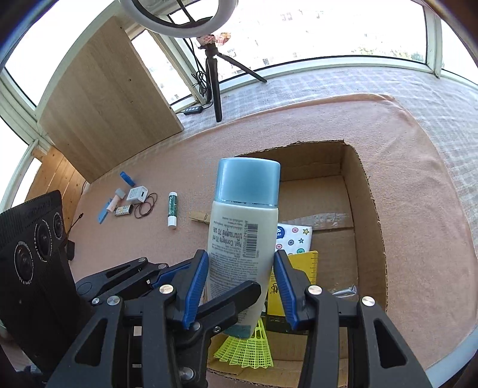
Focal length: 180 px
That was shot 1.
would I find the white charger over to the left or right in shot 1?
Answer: left
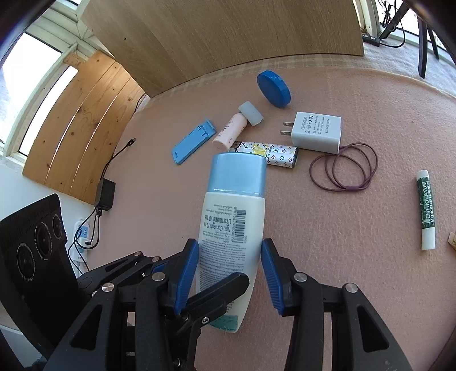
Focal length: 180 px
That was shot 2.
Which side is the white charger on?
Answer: right
